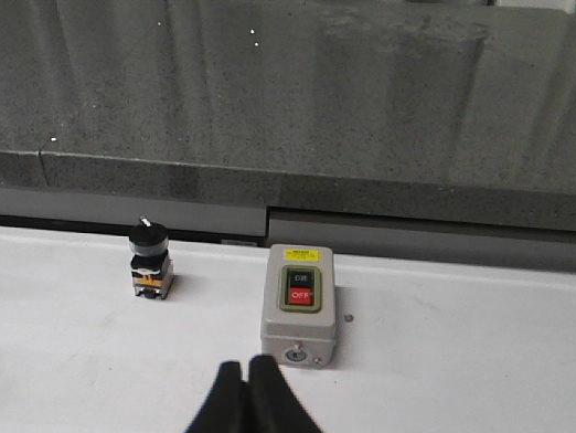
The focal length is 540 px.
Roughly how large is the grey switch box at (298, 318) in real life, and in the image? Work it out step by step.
True span ≈ 10.7 cm
Edge pixels: (296, 365), (303, 245)
Span in pixels = √((303 - 296)² + (365 - 245)²) = 120 px
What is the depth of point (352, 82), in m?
0.679
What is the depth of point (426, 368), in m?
0.444
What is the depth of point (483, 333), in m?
0.476
